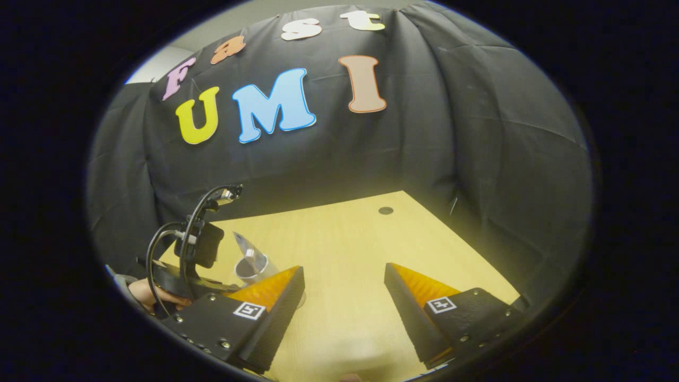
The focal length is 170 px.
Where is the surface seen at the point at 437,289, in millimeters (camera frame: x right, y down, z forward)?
(68, 73, 87)

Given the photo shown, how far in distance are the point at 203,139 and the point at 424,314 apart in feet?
3.239

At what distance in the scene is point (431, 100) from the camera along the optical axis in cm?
53.9

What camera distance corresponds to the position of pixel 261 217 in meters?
0.704

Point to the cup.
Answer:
(255, 269)

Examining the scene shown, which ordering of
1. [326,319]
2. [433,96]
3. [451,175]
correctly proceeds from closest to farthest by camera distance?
[326,319] < [433,96] < [451,175]

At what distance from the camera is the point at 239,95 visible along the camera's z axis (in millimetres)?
543

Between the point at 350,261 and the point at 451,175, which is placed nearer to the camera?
the point at 350,261

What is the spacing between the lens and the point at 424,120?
58.2cm

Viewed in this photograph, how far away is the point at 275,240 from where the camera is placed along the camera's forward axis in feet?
1.699

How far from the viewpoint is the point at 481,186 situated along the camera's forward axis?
19.91 inches

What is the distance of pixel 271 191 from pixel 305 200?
6.44 inches

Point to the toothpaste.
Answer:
[245, 245]

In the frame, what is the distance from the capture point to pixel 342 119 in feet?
1.961

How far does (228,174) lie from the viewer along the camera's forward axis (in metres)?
0.679

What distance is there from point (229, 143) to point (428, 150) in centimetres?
88.5

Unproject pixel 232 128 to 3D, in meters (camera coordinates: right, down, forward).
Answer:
(-0.490, -0.349, 0.605)

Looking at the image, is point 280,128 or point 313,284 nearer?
point 313,284

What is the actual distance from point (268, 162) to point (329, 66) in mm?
528
